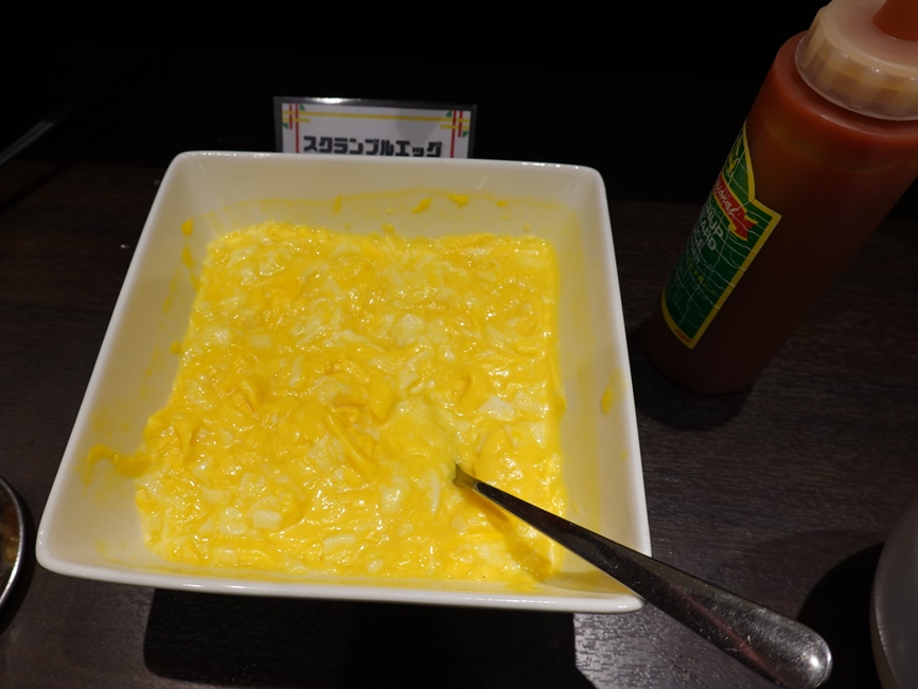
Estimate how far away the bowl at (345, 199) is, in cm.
34.4
